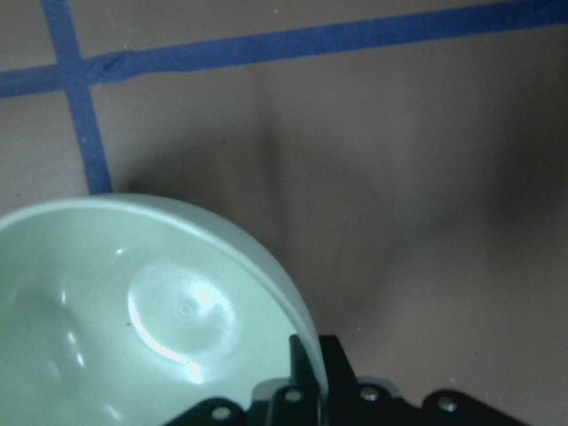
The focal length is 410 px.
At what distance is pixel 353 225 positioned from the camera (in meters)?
0.174

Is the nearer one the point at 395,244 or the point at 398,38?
the point at 398,38

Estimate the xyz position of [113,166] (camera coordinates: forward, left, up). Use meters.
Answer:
(0.171, 0.073, 0.018)

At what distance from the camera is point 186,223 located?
0.432 ft

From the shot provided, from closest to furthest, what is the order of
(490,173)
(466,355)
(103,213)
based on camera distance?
1. (103,213)
2. (490,173)
3. (466,355)

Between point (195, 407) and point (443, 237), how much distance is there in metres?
0.119

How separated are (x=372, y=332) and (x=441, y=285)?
0.124ft

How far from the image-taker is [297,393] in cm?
11.5

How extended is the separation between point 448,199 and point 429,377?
0.289ft

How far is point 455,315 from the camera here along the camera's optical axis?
185mm

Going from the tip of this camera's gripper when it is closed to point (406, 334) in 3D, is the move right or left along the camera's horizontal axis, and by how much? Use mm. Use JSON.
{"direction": "right", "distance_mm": 43}

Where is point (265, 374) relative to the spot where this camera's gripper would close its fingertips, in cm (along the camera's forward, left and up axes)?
(0.6, 2.0, -0.7)

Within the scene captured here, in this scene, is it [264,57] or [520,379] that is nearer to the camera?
[264,57]

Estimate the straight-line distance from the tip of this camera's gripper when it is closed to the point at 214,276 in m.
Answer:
0.053

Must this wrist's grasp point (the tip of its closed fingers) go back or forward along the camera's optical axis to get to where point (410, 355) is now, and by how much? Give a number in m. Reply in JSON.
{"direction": "forward", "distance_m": 0.032}

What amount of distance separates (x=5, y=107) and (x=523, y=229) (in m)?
0.219

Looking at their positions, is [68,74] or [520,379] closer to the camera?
[68,74]

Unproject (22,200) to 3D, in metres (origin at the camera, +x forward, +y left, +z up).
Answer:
(0.177, 0.116, 0.004)

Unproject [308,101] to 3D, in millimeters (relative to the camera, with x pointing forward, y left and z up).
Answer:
(160, -7, 42)

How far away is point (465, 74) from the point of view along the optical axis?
0.509 ft

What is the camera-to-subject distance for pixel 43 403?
0.158 m

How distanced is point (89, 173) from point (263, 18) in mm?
95

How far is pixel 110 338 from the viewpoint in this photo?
0.570 feet

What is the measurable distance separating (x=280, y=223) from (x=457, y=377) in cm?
11.4

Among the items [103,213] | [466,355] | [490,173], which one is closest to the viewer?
[103,213]

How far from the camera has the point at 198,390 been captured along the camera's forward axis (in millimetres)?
179

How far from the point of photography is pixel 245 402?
17.2 cm
